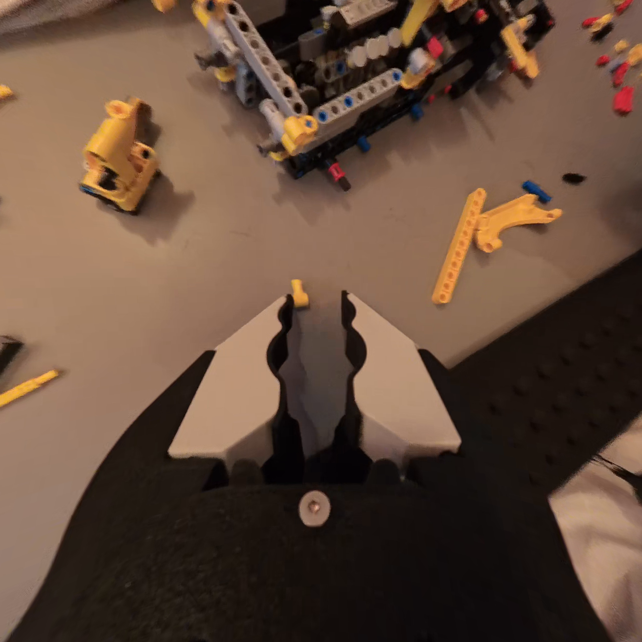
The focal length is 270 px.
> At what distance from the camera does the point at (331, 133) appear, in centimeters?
approximately 14 cm
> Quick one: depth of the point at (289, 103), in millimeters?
approximately 121 mm
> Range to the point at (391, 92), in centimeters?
approximately 14 cm
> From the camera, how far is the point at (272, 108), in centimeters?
approximately 12 cm
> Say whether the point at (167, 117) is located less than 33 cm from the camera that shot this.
yes
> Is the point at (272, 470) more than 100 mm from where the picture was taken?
yes
